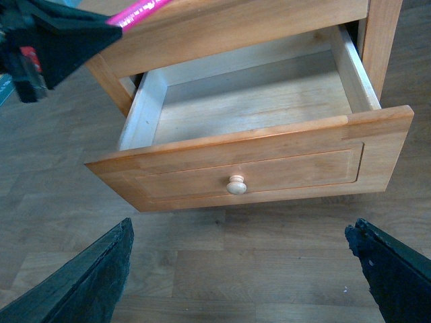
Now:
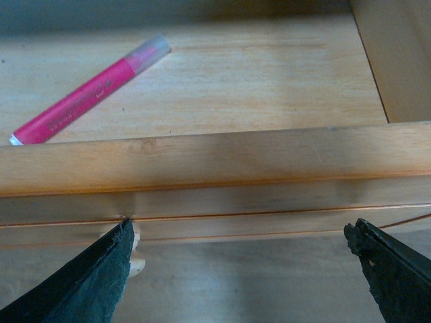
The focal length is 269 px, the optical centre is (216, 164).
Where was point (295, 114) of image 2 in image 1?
[311, 110]
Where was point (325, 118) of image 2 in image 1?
[326, 110]
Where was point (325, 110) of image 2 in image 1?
[326, 107]
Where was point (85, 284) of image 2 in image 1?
on the gripper
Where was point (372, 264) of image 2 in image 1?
on the gripper
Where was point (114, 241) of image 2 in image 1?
on the gripper
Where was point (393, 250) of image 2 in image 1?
on the gripper
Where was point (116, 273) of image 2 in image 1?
on the gripper
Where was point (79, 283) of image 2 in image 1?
on the gripper
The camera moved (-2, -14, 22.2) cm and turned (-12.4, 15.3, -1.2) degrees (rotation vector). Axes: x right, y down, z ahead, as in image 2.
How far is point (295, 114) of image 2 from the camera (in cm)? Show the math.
In image 1: (311, 110)
Lens distortion: small
Without the rotation = (311, 110) rotated by (12.4, -15.3, 1.2) degrees = (241, 52)
Disparity in y = 52 − 114 = -62 px
Pixels from centre = 52 − 164 = -112 px
Depth = (focal length × move down − pixels from centre × move ahead) / disparity = (269 × (-14) − (-112) × 22.2) / (-62) = (-3766 − (-2486.4)) / (-62) = -1279.6 / (-62) = 20.6 cm
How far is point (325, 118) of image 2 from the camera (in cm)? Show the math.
In image 1: (326, 110)
Lens distortion: small
Without the rotation = (326, 110) rotated by (12.4, -15.3, 1.2) degrees = (255, 53)
Disparity in x = 255 − 325 = -70 px
Pixels from centre = 255 − 216 = 39 px
Depth = (focal length × move right − pixels from centre × move ahead) / disparity = (269 × (-2) − 39 × 22.2) / (-70) = (-538 − 865.8) / (-70) = -1403.8 / (-70) = 20.1 cm
